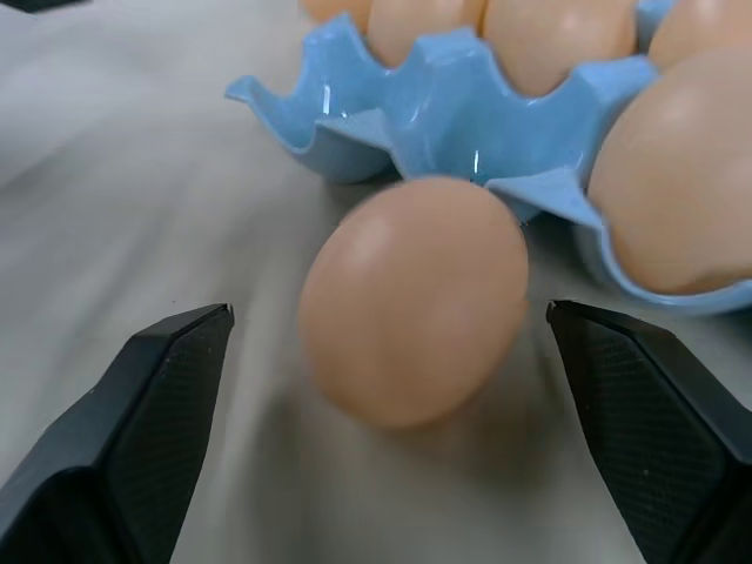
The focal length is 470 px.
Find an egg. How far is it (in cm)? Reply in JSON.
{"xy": [414, 304], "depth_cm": 7.6}
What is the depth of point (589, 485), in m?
0.084
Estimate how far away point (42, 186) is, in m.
0.160
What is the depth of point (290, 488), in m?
0.090
